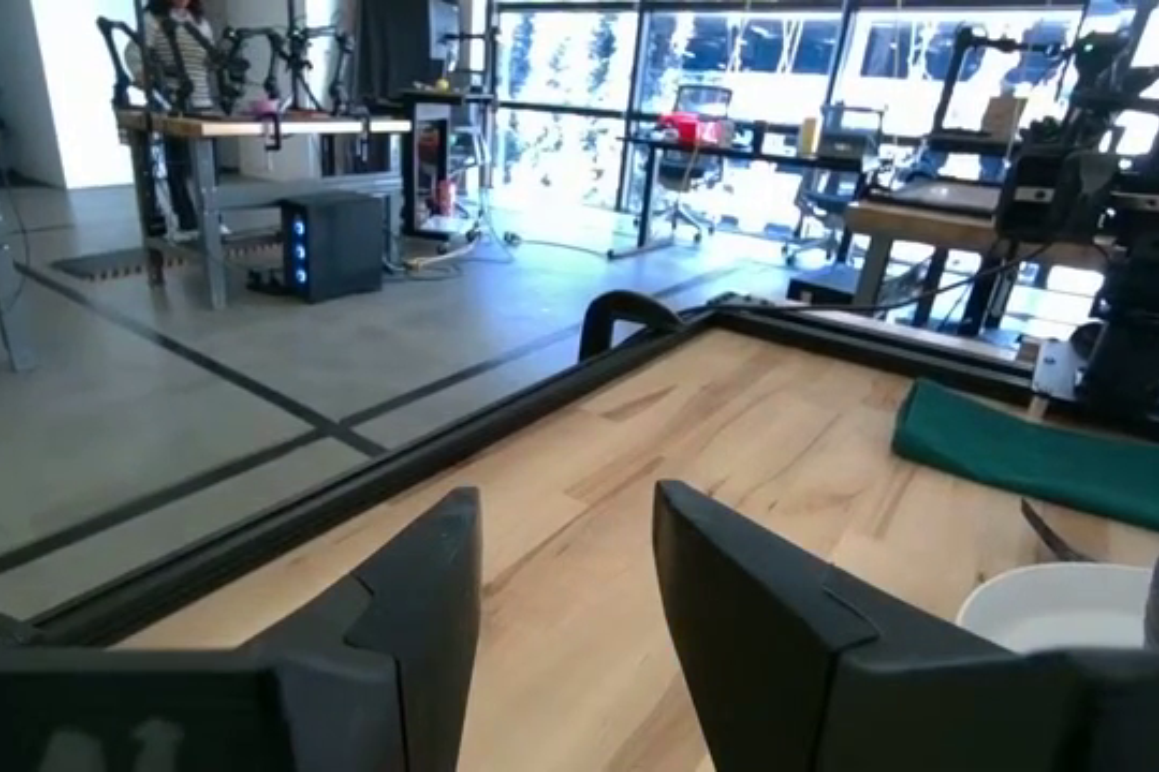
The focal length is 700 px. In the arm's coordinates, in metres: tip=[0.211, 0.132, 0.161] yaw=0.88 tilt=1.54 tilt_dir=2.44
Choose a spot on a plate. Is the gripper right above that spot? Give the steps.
Plate: at (1059, 603)
Spot straight below the gripper: below the image
Gap right in the image ≈ 0.292 m
Gap up in the image ≈ 0.195 m
Image right, in the arm's axes = (cos(yaw), sin(yaw)) = (cos(0.88), sin(0.88)) = (0.637, 0.771)
Image up, in the arm's axes = (-sin(yaw), cos(yaw)) = (-0.771, 0.637)
Move = gap right × image right + gap up × image up = 0.292 × (0.637, 0.771) + 0.195 × (-0.771, 0.637) = (0.036, 0.349) m
New position = tip + move = (0.211, 0.132) + (0.036, 0.349) = (0.247, 0.481) m
Distance to move = √(0.036² + 0.349²) = 0.351 m
Lined up (within 0.02 m)? 0.351 ≥ 0.02, so no
